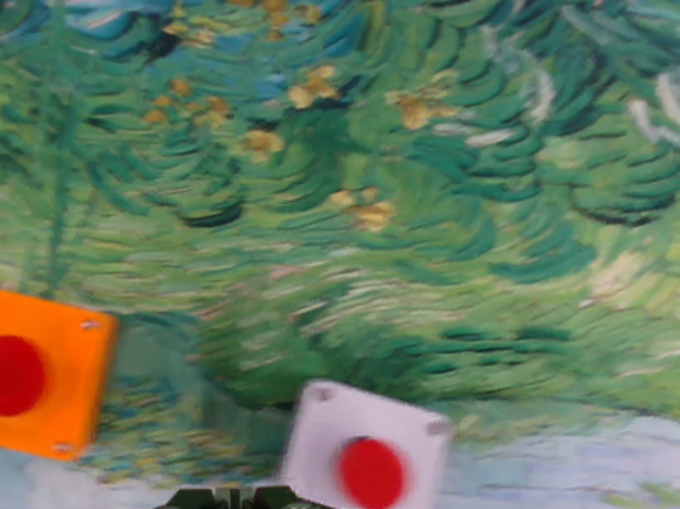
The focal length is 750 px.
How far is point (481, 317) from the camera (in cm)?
45.0
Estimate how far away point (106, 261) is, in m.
0.452
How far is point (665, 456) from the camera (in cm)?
44.6
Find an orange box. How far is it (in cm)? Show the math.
Position in the image: (30, 345)
Edge pixels: (8, 448), (40, 299)
Apparent size = √((40 − 8)² + (448 − 299)²) = 152 px
True size ≈ 7.8 cm
Distance from the camera = focal length × true size ÷ apparent size = 750 × 7.8 ÷ 152 = 38.5 cm
